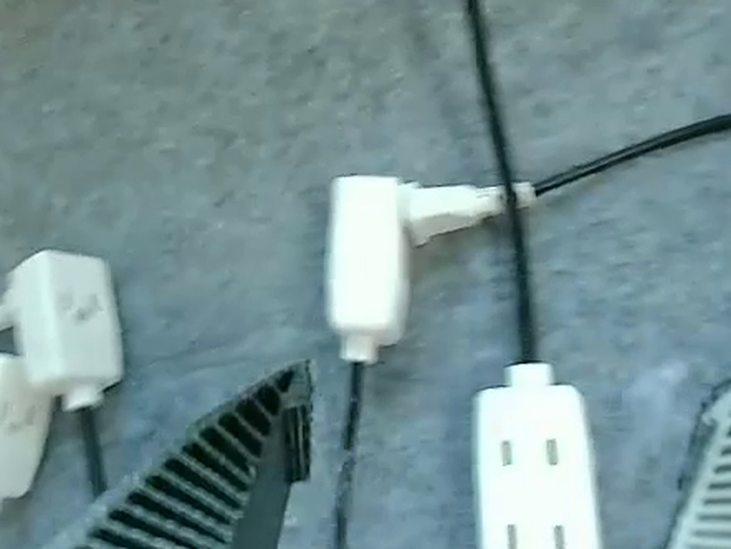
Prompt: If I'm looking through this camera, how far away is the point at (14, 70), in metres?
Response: 0.391

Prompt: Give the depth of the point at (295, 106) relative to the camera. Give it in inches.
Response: 12.5

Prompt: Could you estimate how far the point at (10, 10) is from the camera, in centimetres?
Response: 41.1

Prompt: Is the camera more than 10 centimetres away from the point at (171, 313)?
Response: yes

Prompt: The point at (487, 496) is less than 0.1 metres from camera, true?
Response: no

